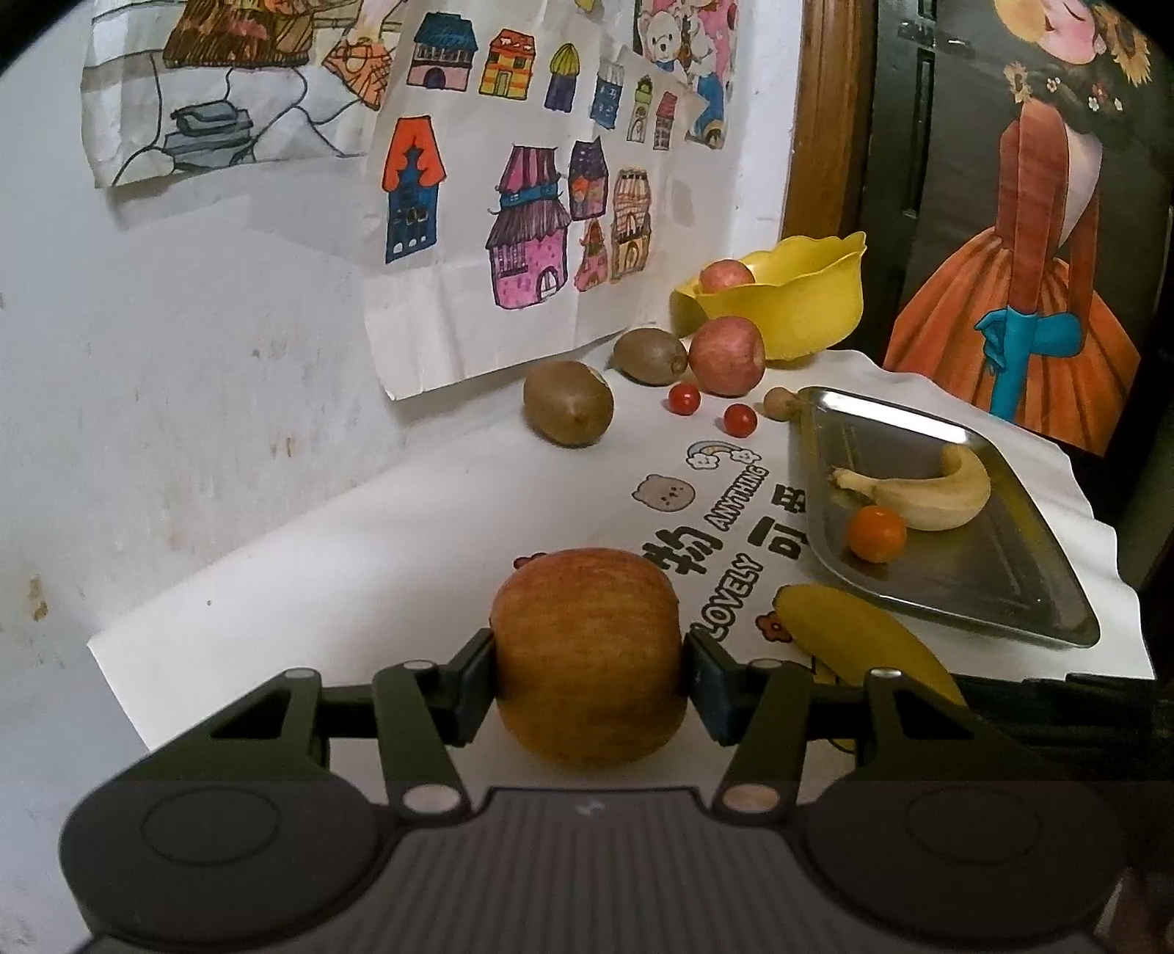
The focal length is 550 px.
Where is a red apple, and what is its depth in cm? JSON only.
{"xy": [585, 624], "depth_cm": 12.7}
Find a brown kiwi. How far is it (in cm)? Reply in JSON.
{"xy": [569, 402], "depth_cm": 32.1}
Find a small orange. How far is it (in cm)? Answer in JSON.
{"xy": [878, 531], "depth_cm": 25.8}
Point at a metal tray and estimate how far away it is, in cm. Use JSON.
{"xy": [1000, 571], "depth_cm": 27.3}
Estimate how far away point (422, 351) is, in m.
0.285
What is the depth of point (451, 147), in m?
0.248
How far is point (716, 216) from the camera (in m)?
0.603
